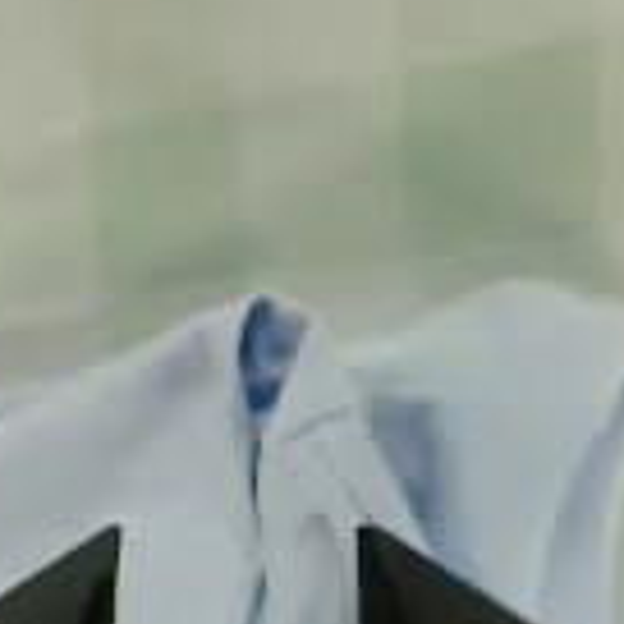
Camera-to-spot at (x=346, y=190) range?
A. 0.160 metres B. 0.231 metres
B
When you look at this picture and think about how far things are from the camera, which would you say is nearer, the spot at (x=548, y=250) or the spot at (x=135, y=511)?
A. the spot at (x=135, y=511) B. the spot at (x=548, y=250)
B
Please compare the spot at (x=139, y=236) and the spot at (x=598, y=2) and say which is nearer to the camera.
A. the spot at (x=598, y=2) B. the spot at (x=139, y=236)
A
